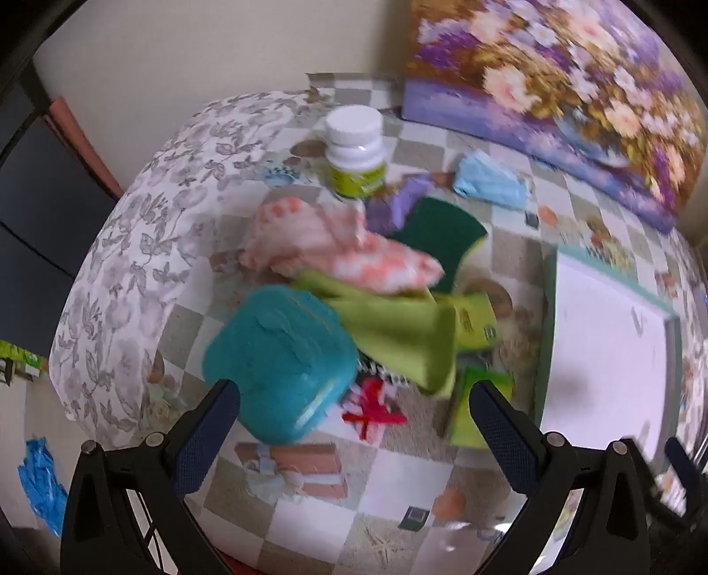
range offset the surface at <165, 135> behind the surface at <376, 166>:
355 millimeters.
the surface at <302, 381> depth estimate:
136 millimeters.
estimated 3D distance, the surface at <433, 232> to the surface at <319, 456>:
218 millimeters.
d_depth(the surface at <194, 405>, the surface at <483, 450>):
29 millimeters.
